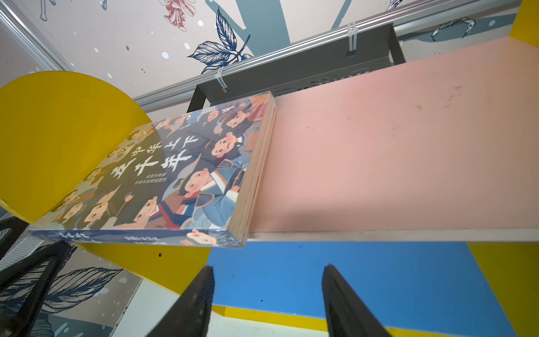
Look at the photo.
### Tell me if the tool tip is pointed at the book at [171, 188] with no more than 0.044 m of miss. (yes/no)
no

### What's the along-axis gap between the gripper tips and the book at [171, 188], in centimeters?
7.6

